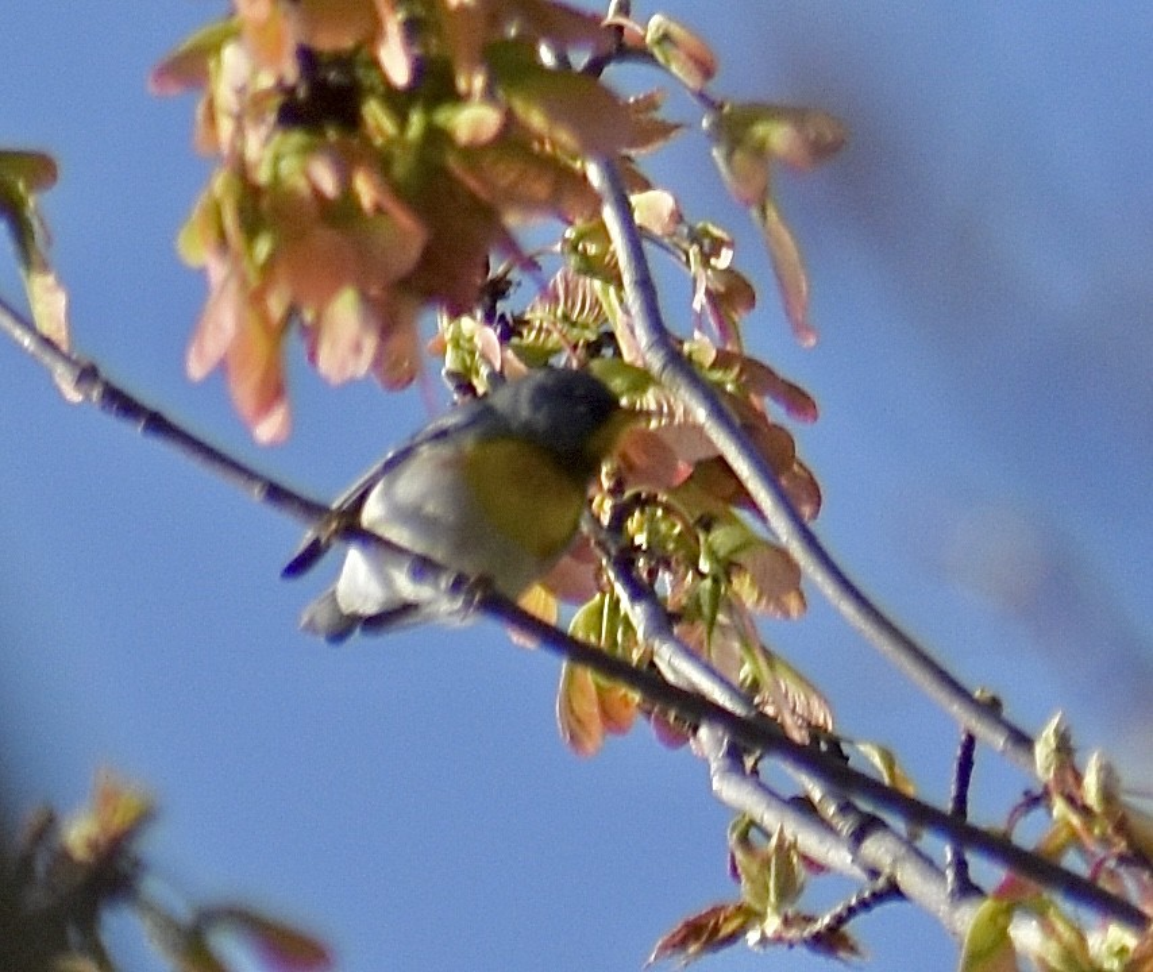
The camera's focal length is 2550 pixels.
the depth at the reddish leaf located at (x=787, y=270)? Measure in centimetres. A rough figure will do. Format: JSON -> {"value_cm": 53}
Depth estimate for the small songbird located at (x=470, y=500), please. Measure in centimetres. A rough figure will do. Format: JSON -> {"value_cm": 69}
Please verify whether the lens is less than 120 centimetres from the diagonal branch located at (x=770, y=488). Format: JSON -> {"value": true}
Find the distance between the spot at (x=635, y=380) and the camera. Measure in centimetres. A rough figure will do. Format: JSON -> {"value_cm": 57}
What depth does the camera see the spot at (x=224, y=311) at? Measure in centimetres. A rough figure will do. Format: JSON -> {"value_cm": 44}
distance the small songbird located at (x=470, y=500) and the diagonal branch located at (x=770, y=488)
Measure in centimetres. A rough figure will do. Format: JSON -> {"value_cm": 17}
